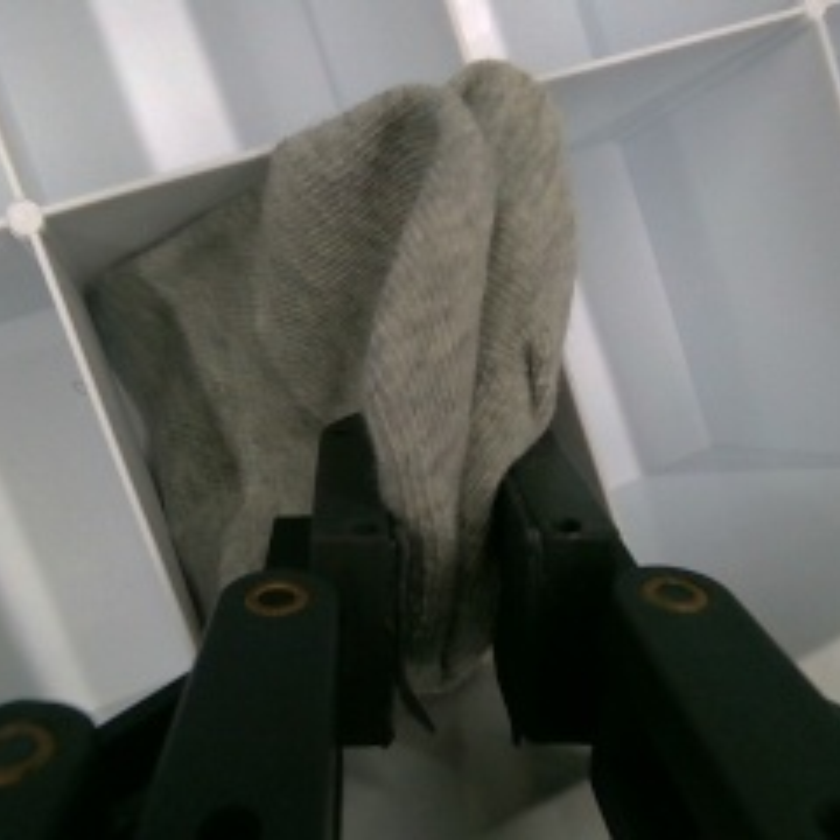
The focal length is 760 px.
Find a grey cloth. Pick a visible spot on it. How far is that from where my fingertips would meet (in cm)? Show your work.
Where the fingertips would meet: pixel (429, 464), depth ≈ 11.2 cm
Grey cloth: pixel (274, 292), depth ≈ 8.6 cm
Forward = object depth - fingertip depth = 8.6 - 11.2 = -2.6 cm
Right of the fingertips ≈ -2.0 cm
Down from the fingertips ≈ -2.1 cm
Distance = sqrt(forward^2 + right^2 + down^2) = sqrt((-2.6)^2 + (-2.0)^2 + (-2.1)^2) = 3.9 cm
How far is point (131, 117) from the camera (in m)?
0.140
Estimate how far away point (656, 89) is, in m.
0.130
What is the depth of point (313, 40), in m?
0.148
